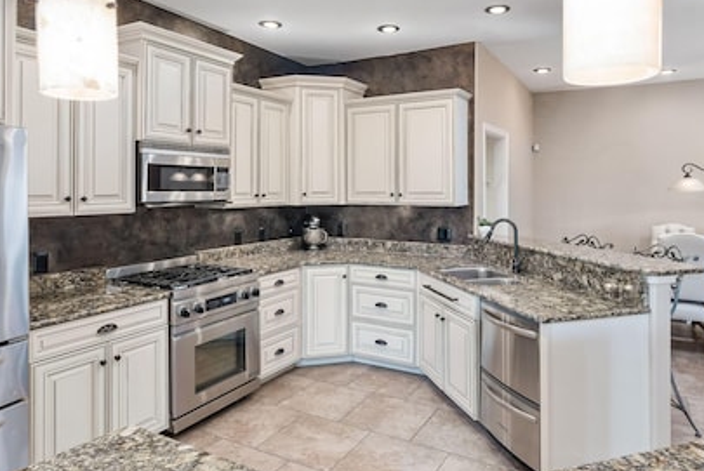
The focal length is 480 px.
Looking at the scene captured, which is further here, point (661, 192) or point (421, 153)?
point (661, 192)

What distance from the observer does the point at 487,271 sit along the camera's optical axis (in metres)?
3.70

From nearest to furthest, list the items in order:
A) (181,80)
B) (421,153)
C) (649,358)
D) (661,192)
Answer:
(649,358)
(181,80)
(421,153)
(661,192)

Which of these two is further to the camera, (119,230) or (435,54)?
(435,54)

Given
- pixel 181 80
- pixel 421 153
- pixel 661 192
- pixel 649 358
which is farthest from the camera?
pixel 661 192

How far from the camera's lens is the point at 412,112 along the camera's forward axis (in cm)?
409

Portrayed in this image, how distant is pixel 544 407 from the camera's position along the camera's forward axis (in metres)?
2.41

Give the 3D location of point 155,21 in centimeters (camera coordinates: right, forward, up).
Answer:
(-140, 328, 153)

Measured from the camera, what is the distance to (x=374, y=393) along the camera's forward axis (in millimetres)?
3593

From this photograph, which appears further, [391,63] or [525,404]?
[391,63]

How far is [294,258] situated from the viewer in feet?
13.7

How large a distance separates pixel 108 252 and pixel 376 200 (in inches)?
86.8

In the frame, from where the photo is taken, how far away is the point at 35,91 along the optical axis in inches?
96.6

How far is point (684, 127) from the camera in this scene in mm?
5432

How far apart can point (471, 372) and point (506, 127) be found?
2.94 metres

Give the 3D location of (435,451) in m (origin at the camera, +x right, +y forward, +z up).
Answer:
(0.47, 2.84, -1.20)

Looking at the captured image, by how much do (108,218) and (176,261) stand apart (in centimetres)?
62

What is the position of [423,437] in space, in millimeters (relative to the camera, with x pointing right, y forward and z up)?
(428, 2985, -1180)

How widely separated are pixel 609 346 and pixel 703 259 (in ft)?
8.65

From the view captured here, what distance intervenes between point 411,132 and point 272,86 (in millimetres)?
1347

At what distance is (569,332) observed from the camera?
2364mm

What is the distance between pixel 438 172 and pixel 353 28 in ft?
4.56

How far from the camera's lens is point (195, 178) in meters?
3.23
